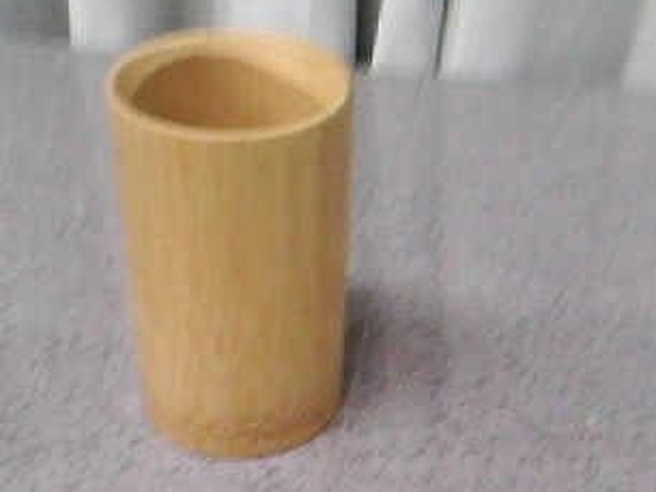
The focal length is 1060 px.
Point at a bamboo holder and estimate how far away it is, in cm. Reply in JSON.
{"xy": [235, 235], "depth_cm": 32.8}
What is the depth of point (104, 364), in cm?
42.6
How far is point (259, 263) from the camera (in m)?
0.335
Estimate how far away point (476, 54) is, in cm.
65.9
